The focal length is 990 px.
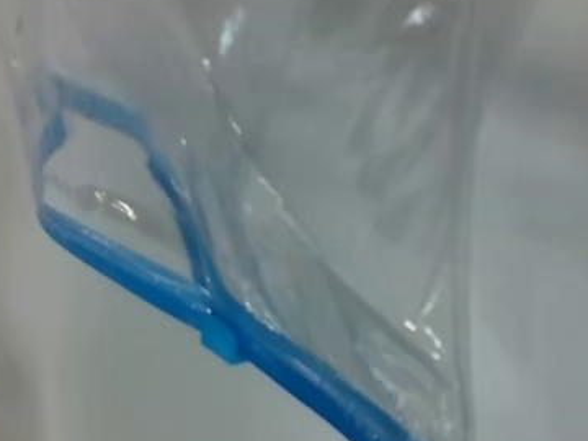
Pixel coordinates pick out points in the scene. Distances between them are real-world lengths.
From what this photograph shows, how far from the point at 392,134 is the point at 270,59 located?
5.7cm

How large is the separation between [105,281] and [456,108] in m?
0.256

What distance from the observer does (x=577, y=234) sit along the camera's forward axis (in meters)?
0.166

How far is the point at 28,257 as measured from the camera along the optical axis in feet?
1.811

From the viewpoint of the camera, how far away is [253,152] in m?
0.271

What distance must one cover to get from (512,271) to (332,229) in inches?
2.54

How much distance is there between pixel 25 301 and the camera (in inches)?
22.42

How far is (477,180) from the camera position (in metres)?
0.188

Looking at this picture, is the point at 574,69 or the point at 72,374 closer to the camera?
the point at 574,69

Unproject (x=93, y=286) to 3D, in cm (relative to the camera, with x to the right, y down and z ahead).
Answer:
(-8.6, 2.9, 43.4)

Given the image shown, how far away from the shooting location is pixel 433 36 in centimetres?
19.6

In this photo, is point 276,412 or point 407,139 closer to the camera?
point 407,139

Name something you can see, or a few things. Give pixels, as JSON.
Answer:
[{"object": "small blue slider", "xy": [222, 338]}]

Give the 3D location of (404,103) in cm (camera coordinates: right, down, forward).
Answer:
(2.3, -2.4, 20.7)

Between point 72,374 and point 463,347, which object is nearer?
point 463,347

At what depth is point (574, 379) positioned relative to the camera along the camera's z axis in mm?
170

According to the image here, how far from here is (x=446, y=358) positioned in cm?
20.2
